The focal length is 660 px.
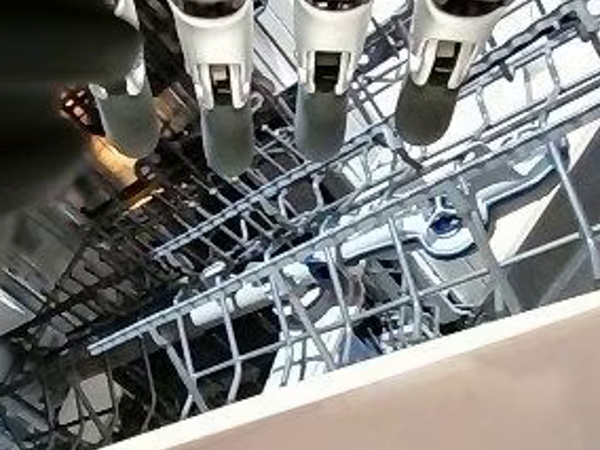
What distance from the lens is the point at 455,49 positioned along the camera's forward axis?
0.491ft

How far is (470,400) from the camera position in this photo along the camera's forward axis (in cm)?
8.2

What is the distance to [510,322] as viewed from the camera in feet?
0.29

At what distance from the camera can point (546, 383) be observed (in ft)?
0.29

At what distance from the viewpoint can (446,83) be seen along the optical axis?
0.16 m

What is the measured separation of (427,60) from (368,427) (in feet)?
0.31

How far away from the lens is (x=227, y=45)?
157mm

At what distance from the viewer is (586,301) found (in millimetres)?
98

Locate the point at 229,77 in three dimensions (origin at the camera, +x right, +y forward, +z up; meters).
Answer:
(-0.018, 0.167, 0.035)

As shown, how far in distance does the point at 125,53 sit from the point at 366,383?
45 mm

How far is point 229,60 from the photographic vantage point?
0.532 ft

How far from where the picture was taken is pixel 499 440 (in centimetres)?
8.4

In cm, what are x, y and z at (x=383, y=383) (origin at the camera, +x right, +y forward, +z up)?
(1.0, 7.8, -1.9)

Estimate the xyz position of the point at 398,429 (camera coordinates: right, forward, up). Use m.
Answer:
(0.012, 0.079, -0.025)
